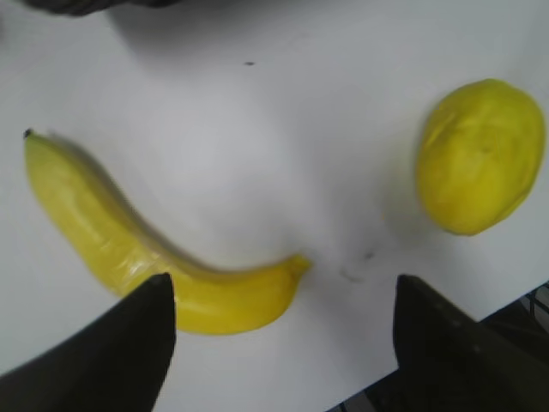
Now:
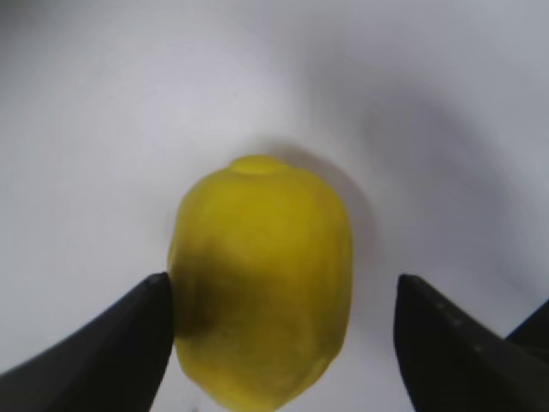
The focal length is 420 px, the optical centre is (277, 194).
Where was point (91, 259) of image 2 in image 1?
[372, 143]
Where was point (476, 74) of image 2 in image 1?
out of view
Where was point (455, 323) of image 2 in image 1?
on the gripper
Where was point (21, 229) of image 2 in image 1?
[340, 113]
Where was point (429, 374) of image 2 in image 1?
on the gripper
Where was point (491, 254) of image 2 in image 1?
out of view
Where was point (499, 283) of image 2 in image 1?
out of view
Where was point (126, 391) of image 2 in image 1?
on the gripper
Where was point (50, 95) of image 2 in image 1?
[386, 43]
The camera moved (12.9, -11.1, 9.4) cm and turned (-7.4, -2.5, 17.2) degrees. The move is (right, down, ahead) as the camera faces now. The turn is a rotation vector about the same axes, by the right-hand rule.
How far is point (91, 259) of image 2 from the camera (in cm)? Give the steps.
Same point in image 1: (372, 143)
Lens distortion: small
Corrected for the turn = (372, 143) rotated by (7.4, 2.5, -17.2) degrees = (366, 57)
Shift in x = 366 − 91 = 275 px
Pixels from centre = 366 − 277 = 89 px
Depth = (focal length × move right − pixels from centre × move ahead) / shift = (420 × 12.9 − 89 × 9.4) / 275 = (5418 − 836.6) / 275 = 4581.4 / 275 = 16.7 cm
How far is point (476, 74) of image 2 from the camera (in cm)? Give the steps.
Same point in image 1: out of view, so can't triangulate
Depth ≈ 16.2 cm
